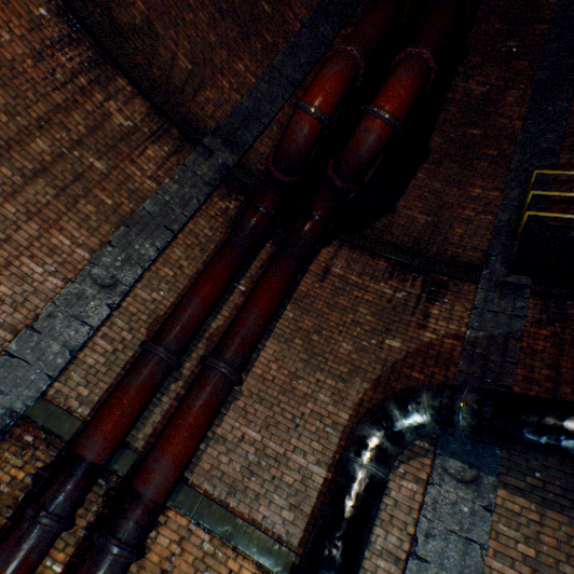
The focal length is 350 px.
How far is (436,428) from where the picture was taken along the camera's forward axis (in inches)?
159

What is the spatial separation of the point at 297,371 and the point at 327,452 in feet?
3.92

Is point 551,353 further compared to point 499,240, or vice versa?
point 499,240

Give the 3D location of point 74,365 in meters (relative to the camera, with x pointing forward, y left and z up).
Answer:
(4.52, 2.90, -1.07)

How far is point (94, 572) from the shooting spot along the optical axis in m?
3.25

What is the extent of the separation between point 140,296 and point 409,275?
4547 millimetres

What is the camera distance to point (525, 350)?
5.12m

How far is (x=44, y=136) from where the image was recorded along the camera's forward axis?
4.96 m

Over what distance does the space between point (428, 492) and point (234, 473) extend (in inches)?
94.7

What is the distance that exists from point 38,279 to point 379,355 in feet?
16.7

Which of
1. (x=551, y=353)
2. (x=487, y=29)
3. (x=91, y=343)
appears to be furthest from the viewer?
(x=487, y=29)

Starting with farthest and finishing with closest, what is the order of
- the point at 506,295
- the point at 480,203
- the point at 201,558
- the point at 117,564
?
the point at 480,203 → the point at 506,295 → the point at 201,558 → the point at 117,564

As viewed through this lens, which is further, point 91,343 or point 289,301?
point 289,301

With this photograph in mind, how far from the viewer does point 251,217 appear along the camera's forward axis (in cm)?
560

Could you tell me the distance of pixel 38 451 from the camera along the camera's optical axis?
4058mm

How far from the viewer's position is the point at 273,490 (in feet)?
14.5

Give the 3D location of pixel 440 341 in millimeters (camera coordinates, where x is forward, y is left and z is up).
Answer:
(5474, -2369, -857)

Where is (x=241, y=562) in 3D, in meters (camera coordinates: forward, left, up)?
(3.99, 0.55, -3.30)

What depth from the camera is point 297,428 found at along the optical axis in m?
4.83

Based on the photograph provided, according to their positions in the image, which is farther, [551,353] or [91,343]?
[551,353]

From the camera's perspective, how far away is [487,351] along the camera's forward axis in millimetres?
5044

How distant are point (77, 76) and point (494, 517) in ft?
27.3

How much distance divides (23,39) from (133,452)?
5.99m
